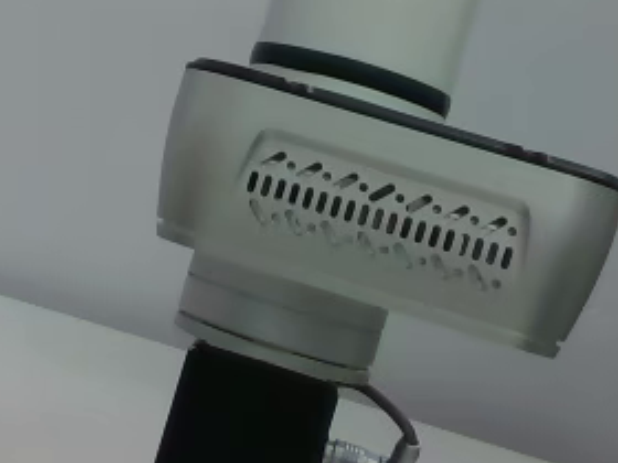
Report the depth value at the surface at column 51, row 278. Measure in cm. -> 82.4 centimeters.
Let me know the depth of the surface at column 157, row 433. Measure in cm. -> 68.3 centimeters.
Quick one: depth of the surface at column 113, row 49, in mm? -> 788 millimeters.
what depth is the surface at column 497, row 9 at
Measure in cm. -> 78.4 centimeters.
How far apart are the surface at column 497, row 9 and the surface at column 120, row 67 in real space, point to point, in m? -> 0.221 meters.
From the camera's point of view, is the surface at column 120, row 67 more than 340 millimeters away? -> Yes.
